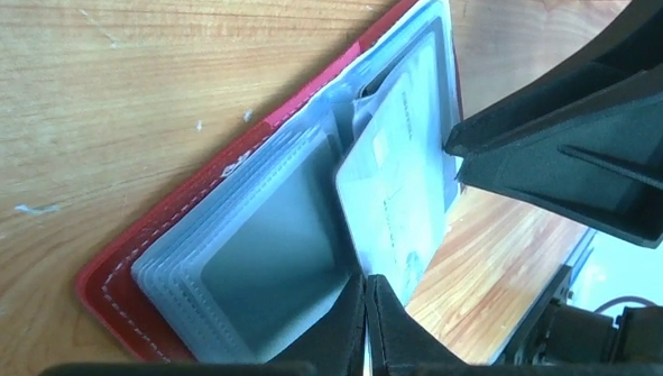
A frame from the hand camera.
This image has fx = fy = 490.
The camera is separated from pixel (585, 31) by 398 millimetres.
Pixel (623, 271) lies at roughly 700 millimetres from the camera.
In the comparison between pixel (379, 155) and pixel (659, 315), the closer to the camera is pixel (379, 155).
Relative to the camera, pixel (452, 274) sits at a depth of 259 millimetres.
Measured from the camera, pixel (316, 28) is 142 millimetres away.
